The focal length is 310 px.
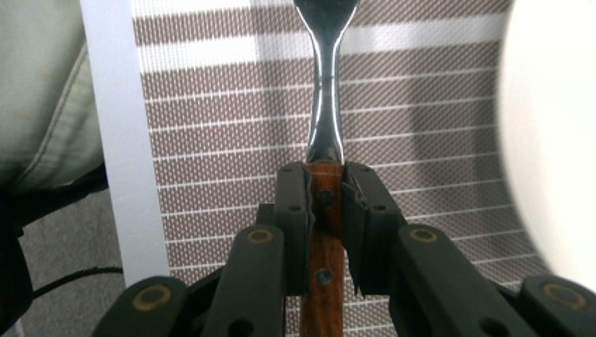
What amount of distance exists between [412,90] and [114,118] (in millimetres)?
133

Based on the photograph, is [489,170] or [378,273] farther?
[489,170]

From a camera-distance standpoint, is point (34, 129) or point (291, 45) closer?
point (291, 45)

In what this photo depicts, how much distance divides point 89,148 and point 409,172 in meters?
0.228

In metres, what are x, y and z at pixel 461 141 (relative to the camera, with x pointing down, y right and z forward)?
(-0.012, 0.075, 0.140)

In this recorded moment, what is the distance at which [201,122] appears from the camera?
135 mm

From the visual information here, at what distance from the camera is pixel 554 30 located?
109mm

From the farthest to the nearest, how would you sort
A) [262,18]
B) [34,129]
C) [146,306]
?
[34,129] > [262,18] > [146,306]

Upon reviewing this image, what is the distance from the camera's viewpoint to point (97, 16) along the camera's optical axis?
12.9 centimetres

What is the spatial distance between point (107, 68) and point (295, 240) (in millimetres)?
117

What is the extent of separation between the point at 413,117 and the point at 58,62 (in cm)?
21.3

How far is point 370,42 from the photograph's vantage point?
0.134 m

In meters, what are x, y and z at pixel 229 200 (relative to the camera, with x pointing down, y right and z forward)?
(0.015, -0.031, 0.140)

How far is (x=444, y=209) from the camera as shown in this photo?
144 millimetres

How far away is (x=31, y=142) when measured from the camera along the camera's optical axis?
0.688 feet

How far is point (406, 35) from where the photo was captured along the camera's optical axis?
5.27 inches

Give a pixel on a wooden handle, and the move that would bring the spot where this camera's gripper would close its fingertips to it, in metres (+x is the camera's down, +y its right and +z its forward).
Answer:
[324,238], offset (0.014, -0.001, -0.020)

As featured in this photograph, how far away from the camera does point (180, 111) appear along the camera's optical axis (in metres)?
0.134
